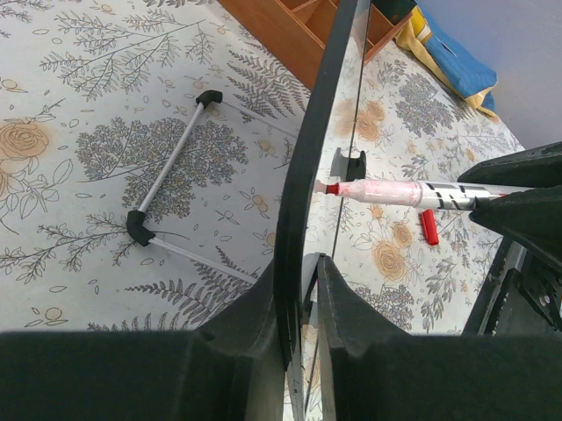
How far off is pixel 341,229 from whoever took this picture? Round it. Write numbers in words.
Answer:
Thirty-five centimetres
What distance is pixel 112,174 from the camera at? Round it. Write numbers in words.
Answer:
Twenty-seven centimetres
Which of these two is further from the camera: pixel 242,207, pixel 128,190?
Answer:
Pixel 242,207
